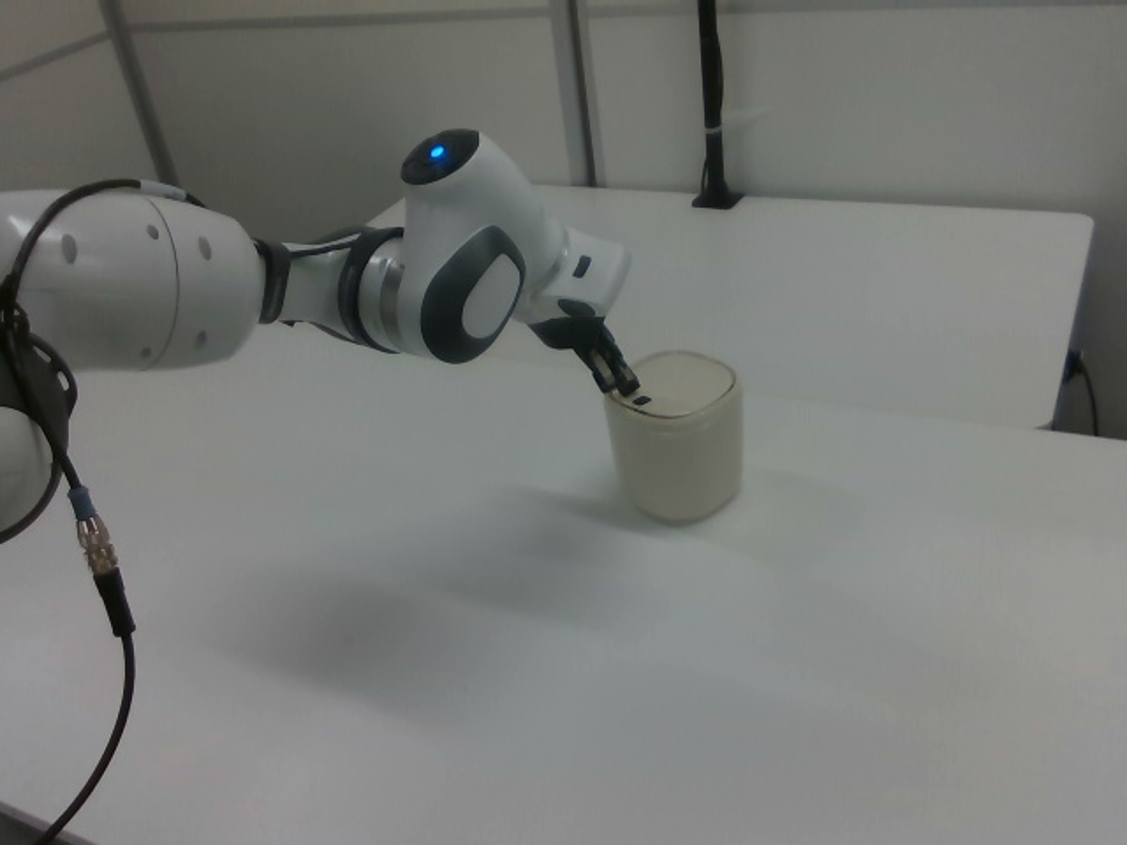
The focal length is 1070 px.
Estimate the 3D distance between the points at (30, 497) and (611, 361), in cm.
59.7
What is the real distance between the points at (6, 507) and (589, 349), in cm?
55.6
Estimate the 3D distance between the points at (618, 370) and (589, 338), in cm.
4.3
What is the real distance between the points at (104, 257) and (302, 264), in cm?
25.3
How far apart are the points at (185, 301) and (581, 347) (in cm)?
42.3
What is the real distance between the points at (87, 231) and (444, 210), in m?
0.286
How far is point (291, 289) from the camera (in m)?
0.839
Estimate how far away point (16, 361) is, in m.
0.542
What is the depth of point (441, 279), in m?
0.812
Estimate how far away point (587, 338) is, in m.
0.975
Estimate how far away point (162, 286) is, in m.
0.623
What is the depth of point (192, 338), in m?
0.649
